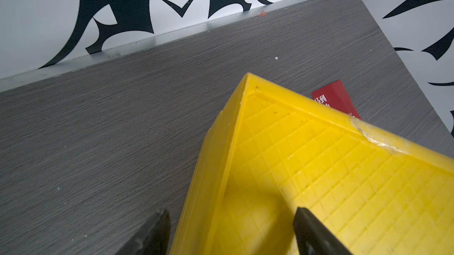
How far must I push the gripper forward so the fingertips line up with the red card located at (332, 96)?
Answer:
33.4 centimeters
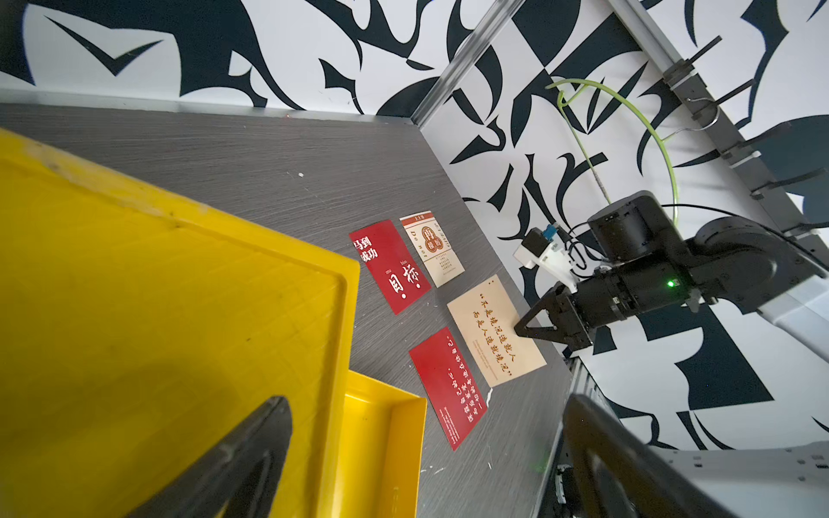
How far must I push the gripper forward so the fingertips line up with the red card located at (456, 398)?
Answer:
24.1 centimeters
